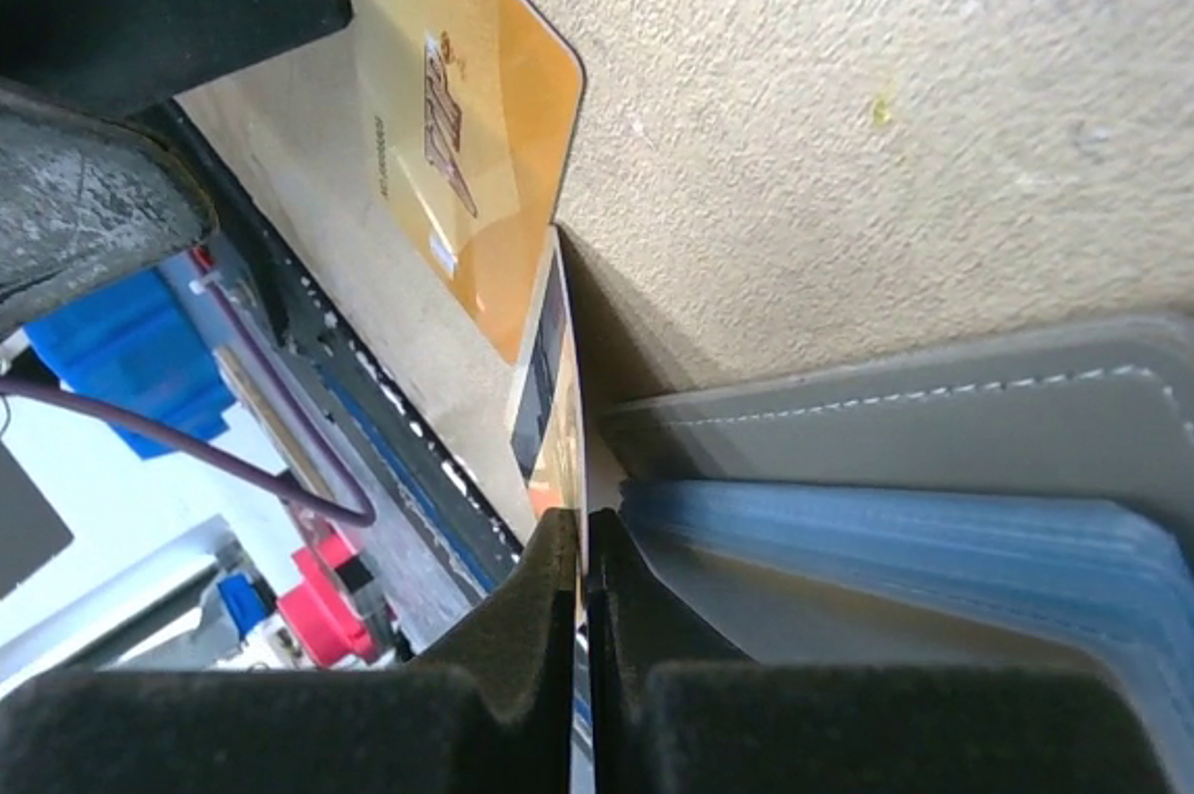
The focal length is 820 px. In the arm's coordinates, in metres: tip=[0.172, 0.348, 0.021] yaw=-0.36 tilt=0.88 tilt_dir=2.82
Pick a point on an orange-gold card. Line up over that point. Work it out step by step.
Orange-gold card: pixel (473, 88)
Where the gripper would land: (629, 487)
Error right in the image ≈ -0.037 m
Error up in the image ≈ 0.064 m
Image right, in the arm's axes = (cos(yaw), sin(yaw)) = (cos(-0.36), sin(-0.36)) = (0.936, -0.352)
Image up, in the arm's axes = (-sin(yaw), cos(yaw)) = (0.352, 0.936)
Move = error right × image right + error up × image up = -0.037 × (0.936, -0.352) + 0.064 × (0.352, 0.936) = (-0.012, 0.073) m
Goal = tip + move = (0.172, 0.348) + (-0.012, 0.073) = (0.160, 0.421) m
Length of the move = √((-0.012)² + 0.073²) = 0.074 m
Already lined up (within 0.02 m)? 0.074 ≥ 0.02, so no
